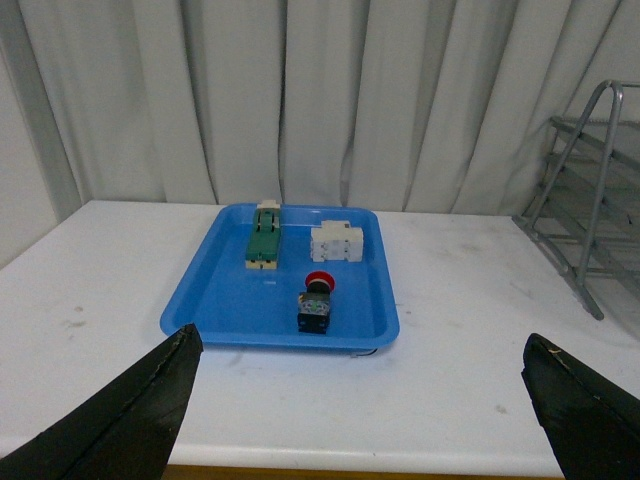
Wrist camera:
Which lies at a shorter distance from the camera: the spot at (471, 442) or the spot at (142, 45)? spot at (471, 442)
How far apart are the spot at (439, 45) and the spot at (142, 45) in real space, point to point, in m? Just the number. 0.441
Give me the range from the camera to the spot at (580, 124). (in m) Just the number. 0.552
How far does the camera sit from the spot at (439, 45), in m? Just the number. 0.586
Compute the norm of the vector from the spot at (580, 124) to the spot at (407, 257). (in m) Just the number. 0.303
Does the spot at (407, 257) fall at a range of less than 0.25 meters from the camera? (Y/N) N
